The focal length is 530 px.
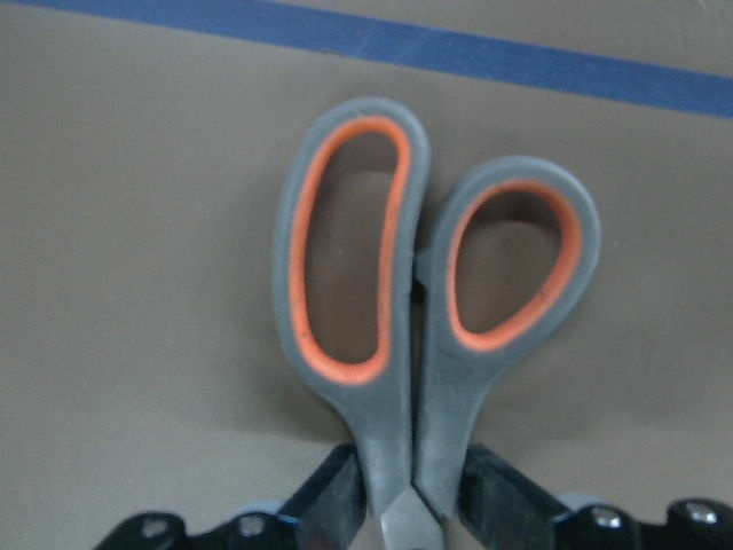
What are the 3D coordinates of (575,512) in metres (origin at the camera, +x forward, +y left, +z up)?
(0.098, -0.038, -0.044)

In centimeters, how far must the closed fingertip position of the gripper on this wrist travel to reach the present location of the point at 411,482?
2.3

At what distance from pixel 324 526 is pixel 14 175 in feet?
0.388

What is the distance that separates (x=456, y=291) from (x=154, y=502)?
105 millimetres

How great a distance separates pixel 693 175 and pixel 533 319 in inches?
2.21

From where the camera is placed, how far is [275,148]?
0.452 feet

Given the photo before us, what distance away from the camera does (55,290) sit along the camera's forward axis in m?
0.143

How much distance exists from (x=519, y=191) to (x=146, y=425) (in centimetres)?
12.0

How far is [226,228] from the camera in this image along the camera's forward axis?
14.1 cm

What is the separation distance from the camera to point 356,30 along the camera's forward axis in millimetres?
134

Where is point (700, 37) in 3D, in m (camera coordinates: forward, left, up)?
(0.133, -0.084, 0.060)

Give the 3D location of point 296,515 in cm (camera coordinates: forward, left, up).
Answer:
(10.6, 1.4, -4.7)

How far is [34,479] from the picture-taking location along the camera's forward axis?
0.151 m

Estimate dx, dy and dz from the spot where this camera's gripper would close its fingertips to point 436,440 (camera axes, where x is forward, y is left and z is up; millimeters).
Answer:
(-26, -5, 16)

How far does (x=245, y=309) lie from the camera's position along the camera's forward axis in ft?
0.472

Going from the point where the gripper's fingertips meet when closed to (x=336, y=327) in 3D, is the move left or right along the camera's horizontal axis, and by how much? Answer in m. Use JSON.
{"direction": "left", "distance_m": 0.021}

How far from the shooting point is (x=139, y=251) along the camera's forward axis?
0.142 meters

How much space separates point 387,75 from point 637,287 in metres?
0.086

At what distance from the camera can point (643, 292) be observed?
0.467 feet

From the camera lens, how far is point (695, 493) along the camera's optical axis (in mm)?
150

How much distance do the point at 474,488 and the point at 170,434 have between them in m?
0.084
